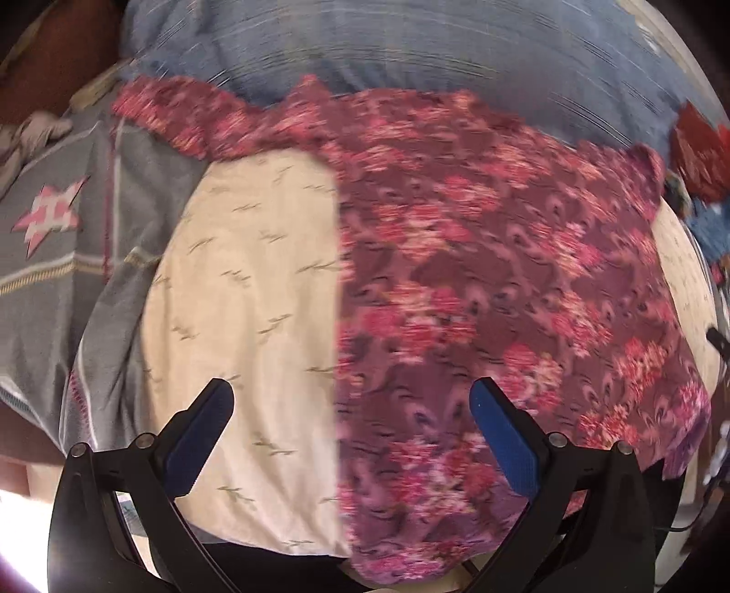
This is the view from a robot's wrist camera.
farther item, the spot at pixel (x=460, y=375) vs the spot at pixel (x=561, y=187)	The spot at pixel (x=561, y=187).
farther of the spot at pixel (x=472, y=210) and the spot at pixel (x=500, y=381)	The spot at pixel (x=472, y=210).
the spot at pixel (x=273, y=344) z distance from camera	6.9 inches.
